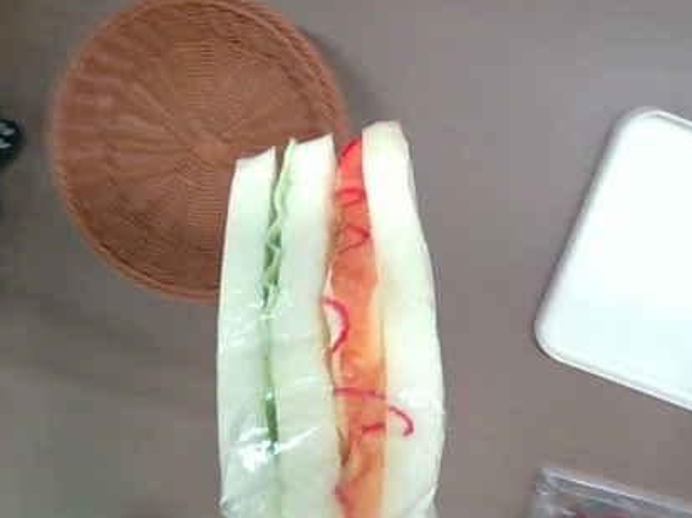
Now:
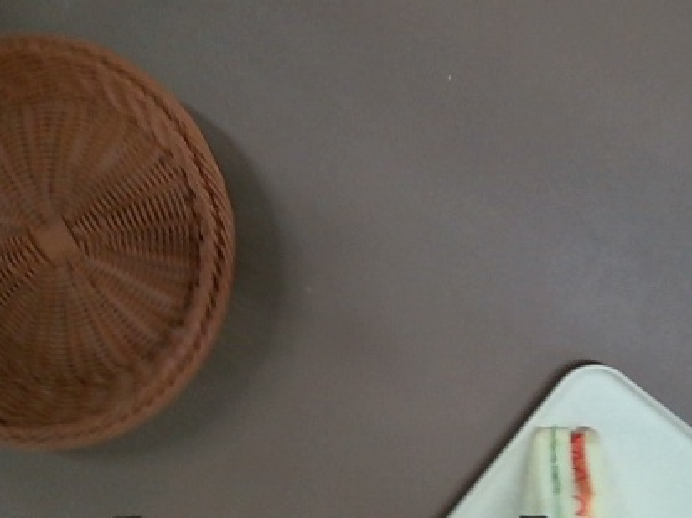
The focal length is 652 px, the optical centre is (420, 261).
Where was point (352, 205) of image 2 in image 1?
[418, 52]
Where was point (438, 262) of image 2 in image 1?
[496, 74]
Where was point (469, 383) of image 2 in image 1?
[548, 161]
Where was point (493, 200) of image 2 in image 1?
[524, 11]
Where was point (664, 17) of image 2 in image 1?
out of view
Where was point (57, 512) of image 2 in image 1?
hidden
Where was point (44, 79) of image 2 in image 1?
[168, 30]
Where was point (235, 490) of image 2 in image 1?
hidden
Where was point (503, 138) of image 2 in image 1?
out of view
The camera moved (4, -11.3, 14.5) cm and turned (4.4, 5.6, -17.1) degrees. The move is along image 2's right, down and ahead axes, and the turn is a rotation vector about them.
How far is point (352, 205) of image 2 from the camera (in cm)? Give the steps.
In image 1: (418, 52)
Lens distortion: small
Without the rotation = (418, 52) rotated by (-4.4, -5.6, 17.1) degrees = (409, 104)
Shift in y = 104 - 205 = -101 px
Pixels from centre = 104 - 261 = -157 px
Depth = (focal length * move down - pixels from centre * move ahead) / shift = (652 * (-11.3) - (-157) * 14.5) / (-101) = (-7367.6 - (-2276.5)) / (-101) = -5091.1 / (-101) = 50.4 cm
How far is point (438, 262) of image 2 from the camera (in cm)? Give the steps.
In image 1: (496, 74)
Lens distortion: small
Without the rotation = (496, 74) rotated by (-4.4, -5.6, 17.1) degrees = (475, 148)
Shift in y = 148 - 262 = -114 px
Pixels from centre = 148 - 261 = -113 px
Depth = (focal length * move down - pixels from centre * move ahead) / shift = (652 * (-11.3) - (-113) * 14.5) / (-114) = (-7367.6 - (-1638.5)) / (-114) = -5729.1 / (-114) = 50.3 cm
